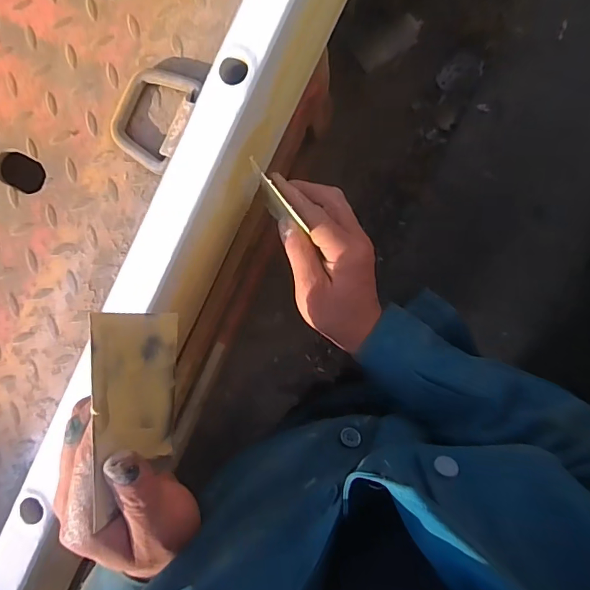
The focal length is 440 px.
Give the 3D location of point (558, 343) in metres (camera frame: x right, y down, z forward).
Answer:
(0.706, 0.131, 1.175)

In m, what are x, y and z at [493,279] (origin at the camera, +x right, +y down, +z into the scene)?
(0.607, -0.048, 1.341)

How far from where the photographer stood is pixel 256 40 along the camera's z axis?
0.33 meters

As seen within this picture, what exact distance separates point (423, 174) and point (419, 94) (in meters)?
0.28

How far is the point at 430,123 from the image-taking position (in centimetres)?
144.5

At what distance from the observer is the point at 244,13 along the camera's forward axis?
0.33m

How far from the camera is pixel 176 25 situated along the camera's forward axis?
1.297 ft

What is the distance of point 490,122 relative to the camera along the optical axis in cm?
135.2

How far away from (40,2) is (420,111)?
1.28 m

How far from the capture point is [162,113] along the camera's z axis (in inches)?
15.69

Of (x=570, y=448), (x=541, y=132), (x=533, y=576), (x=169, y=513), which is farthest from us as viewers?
(x=541, y=132)

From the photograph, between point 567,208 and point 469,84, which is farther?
point 469,84

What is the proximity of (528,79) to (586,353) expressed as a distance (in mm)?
865

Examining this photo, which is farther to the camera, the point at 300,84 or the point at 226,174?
the point at 300,84

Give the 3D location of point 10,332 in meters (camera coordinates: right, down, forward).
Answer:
(-0.280, 0.037, 0.432)

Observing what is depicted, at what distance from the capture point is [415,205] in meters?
1.42

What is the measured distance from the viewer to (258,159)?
409 millimetres

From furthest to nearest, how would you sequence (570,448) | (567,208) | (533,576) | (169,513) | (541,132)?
(541,132) > (567,208) > (570,448) > (169,513) > (533,576)

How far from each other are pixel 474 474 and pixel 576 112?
1.39 meters

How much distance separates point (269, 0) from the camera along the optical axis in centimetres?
33.1

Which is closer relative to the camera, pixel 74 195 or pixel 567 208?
pixel 74 195

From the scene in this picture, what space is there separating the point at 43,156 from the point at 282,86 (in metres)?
0.24

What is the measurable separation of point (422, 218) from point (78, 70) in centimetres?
117.8
